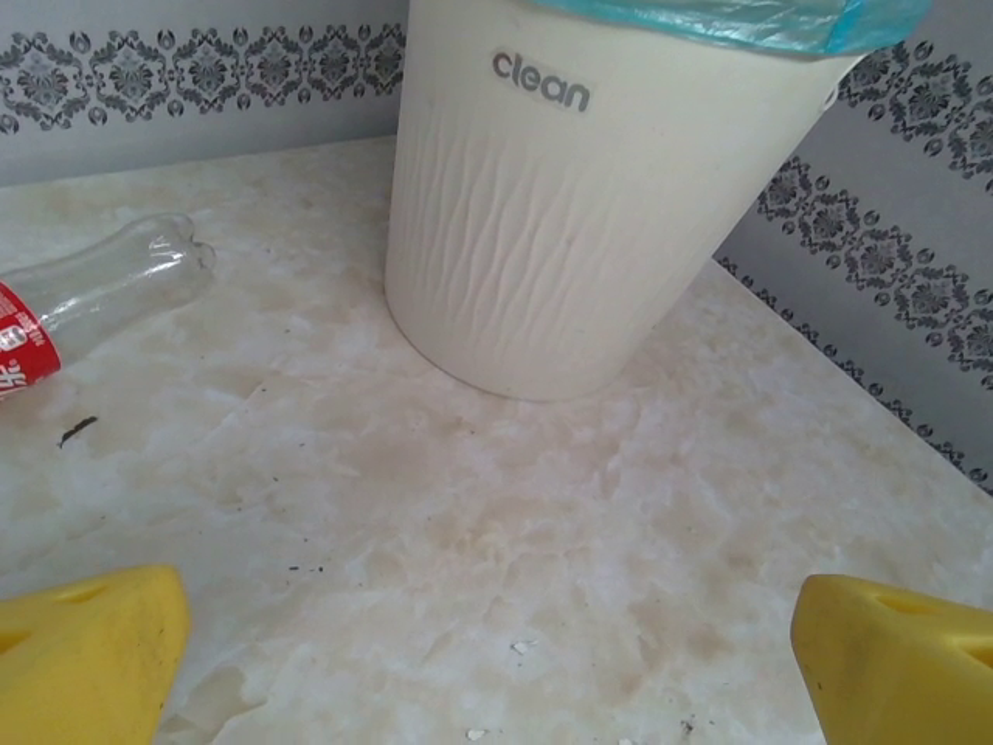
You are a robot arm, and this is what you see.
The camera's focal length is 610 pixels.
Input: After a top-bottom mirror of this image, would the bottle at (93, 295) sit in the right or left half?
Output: left
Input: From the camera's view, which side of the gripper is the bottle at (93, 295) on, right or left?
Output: left
